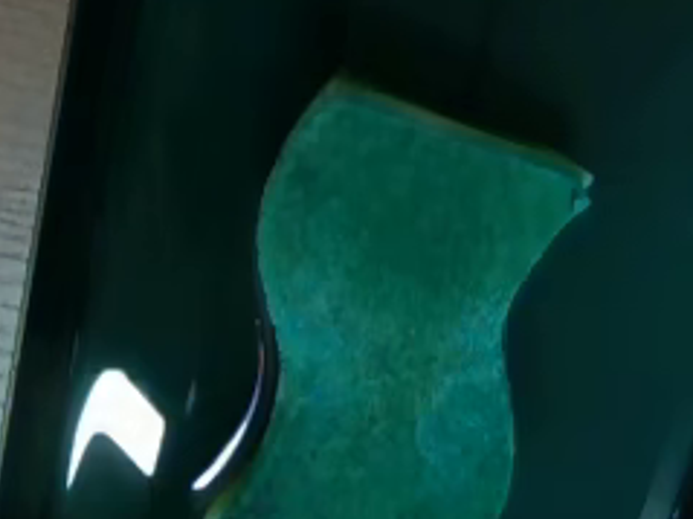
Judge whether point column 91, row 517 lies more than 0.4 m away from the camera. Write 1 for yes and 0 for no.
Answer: 0
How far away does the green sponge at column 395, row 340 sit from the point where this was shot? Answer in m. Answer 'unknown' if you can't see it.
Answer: 0.223 m.
